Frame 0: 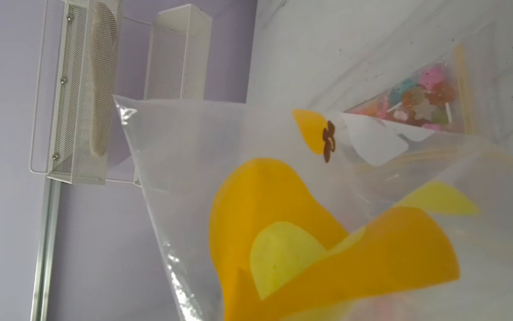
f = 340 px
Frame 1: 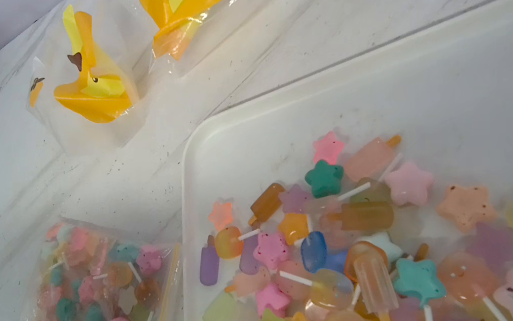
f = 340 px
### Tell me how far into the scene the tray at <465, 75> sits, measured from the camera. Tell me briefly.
216 mm, roughly.

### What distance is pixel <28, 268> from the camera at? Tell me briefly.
Pixel <28, 268> sits about 375 mm away.

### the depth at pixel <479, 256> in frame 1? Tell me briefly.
About 182 mm from the camera.

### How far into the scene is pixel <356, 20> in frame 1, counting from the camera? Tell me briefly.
Pixel <356, 20> in frame 1 sits about 261 mm away.

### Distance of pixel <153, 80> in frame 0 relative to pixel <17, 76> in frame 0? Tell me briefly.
That's roughly 256 mm.

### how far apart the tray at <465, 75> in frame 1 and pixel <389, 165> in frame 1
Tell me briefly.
roughly 61 mm

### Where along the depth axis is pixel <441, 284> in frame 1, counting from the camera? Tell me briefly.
Roughly 178 mm.

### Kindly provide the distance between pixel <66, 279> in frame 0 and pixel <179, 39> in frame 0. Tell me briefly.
Around 511 mm, point to point.

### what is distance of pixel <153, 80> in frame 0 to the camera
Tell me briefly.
The camera is 693 mm from pixel <153, 80> in frame 0.

